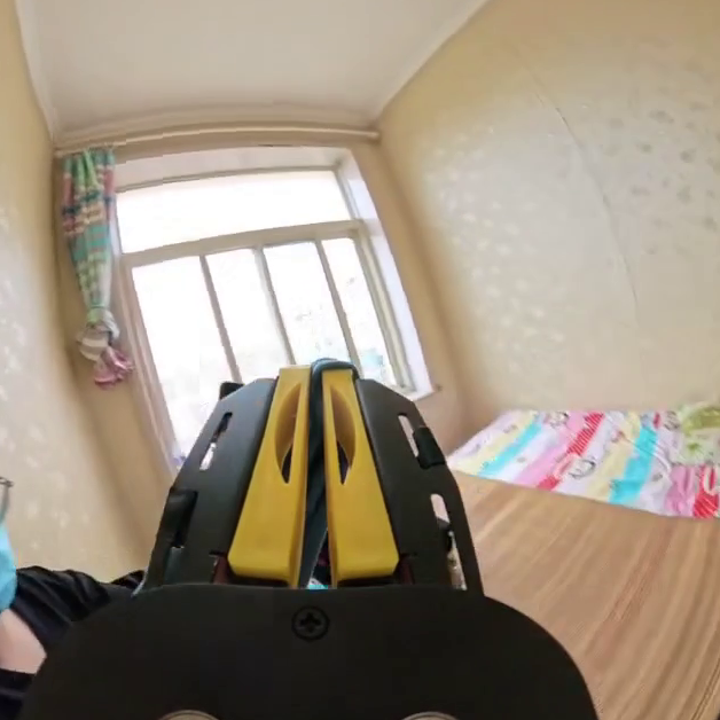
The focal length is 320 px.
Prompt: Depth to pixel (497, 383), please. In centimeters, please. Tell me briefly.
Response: Pixel (497, 383) is at a depth of 237 cm.

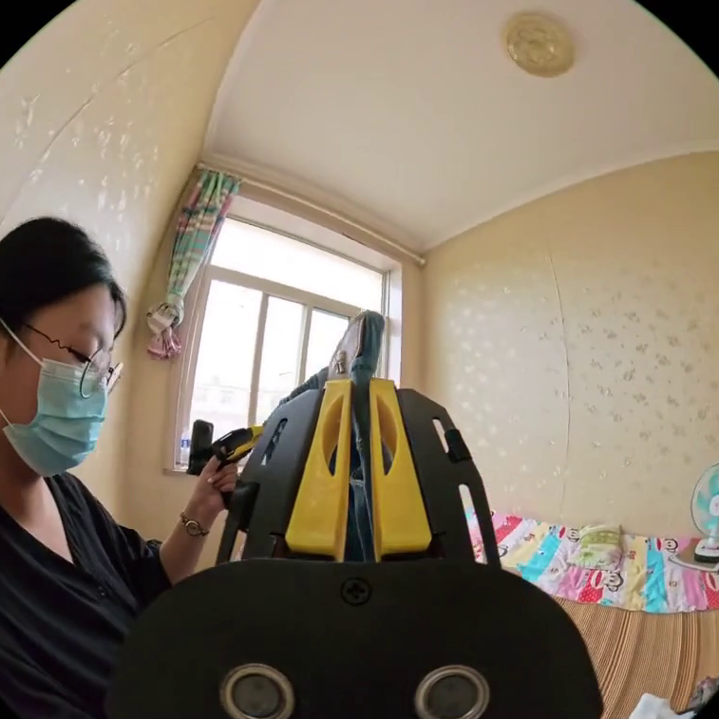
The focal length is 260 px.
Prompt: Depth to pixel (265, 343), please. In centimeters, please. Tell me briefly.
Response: Pixel (265, 343) is at a depth of 215 cm.

